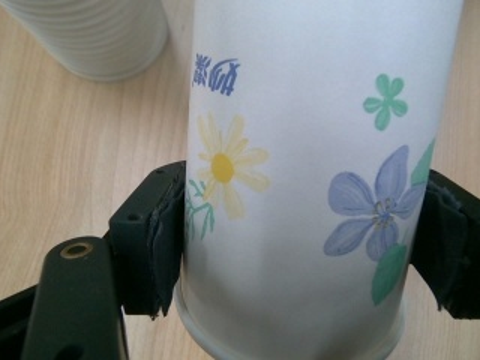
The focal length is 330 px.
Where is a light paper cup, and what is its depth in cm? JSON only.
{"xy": [320, 71], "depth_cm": 5.8}
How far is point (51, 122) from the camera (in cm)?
19.2
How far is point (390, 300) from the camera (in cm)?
8.0
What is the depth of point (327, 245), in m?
0.067
